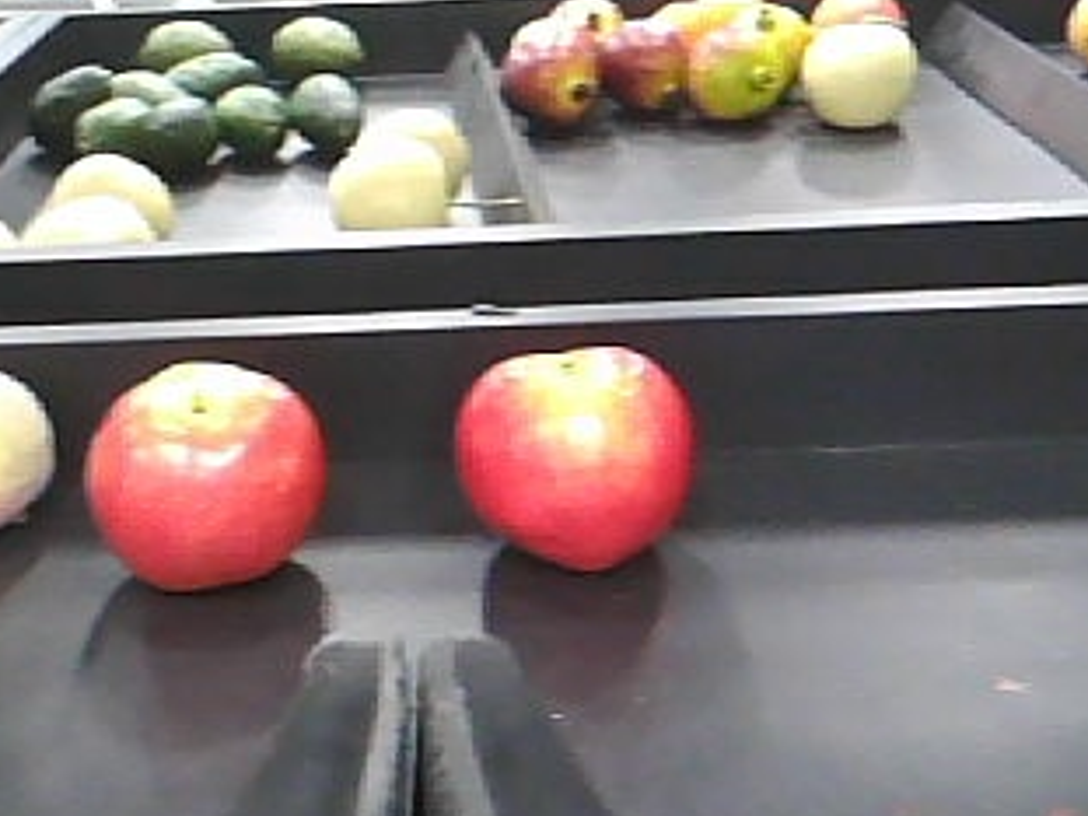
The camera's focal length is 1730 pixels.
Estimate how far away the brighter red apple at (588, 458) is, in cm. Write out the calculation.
Actual size ≈ 9.8 cm
Edges: (456, 458), (694, 458)
Size in the image = 694 - 456 = 238 px
Distance = focal length * actual size / size in the image = 1730 * 9.8 / 238 = 71.2 cm
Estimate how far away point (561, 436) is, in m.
0.69
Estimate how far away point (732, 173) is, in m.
1.24
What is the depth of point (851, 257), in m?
0.90
